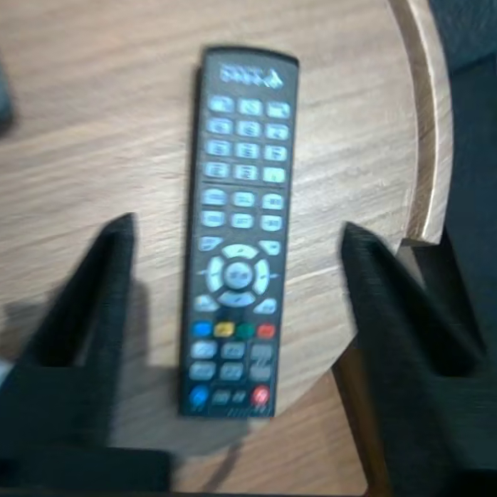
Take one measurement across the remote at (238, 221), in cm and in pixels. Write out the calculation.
Physical size ≈ 20.0 cm
Edge pixels: (225, 417), (250, 47)
Apparent size = sqrt((250 - 225)^2 + (417 - 47)^2) = 371 px
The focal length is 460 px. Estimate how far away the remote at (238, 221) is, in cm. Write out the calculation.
Depth = focal length * physical size / apparent size = 460 * 20.0 / 371 = 24.8 cm
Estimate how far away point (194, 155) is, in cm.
25.8
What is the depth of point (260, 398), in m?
0.248
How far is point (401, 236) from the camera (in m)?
0.274
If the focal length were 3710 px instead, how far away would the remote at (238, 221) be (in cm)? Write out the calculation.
Depth = focal length * physical size / apparent size = 3710 * 20.0 / 371 = 200.0 cm
